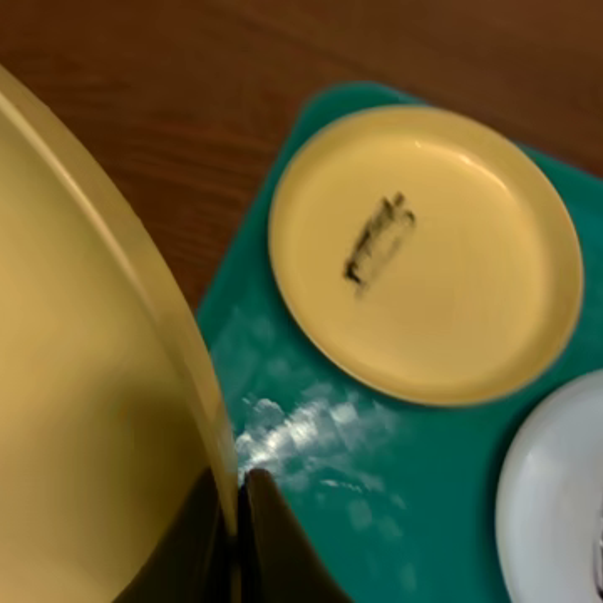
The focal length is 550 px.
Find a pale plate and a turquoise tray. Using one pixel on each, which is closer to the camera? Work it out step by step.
Pale plate: at (422, 237), depth: about 33.4 cm
Turquoise tray: at (384, 463), depth: about 29.7 cm
Comparison: 29.7 < 33.4
Closer: turquoise tray
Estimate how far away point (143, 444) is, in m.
0.101
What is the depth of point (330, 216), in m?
0.333
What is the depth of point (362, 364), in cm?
30.4
